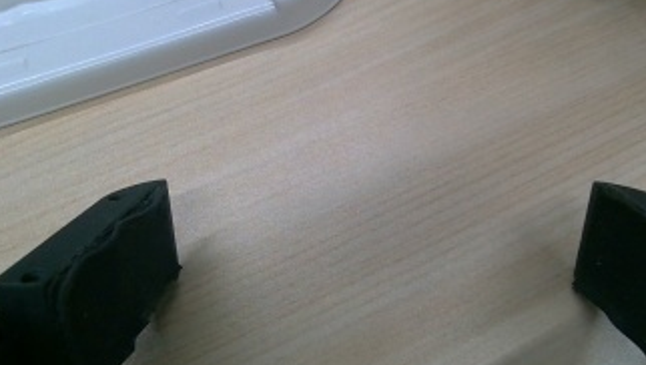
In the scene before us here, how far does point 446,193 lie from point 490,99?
0.106ft

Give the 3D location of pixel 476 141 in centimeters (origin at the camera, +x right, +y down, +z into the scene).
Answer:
(4.0, -1.1, 11.3)

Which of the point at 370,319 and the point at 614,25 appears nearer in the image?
the point at 370,319

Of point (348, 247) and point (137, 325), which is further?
point (348, 247)

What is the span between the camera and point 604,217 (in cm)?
7.7

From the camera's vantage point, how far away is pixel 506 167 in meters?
0.110

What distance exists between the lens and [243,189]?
110 mm

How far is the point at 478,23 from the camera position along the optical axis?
131 mm

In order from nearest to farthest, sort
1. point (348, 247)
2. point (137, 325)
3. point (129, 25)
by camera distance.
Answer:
point (137, 325) → point (348, 247) → point (129, 25)

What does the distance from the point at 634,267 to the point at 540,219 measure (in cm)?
3.2

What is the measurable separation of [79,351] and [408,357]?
6.1cm

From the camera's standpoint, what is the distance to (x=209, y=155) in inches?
4.50

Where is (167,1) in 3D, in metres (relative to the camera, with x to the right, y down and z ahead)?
(-0.045, -0.053, 0.127)

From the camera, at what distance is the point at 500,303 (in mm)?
95

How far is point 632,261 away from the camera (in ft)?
0.236

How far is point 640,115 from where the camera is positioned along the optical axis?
115 millimetres

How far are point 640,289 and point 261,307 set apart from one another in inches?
2.85

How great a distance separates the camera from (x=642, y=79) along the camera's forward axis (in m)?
0.120

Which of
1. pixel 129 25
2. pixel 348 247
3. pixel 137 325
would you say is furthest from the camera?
pixel 129 25

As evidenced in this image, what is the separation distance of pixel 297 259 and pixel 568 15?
4.40 inches

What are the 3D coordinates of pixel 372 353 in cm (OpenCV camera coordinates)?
(1.0, 3.6, 9.2)

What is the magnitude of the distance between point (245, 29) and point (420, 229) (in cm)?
7.4
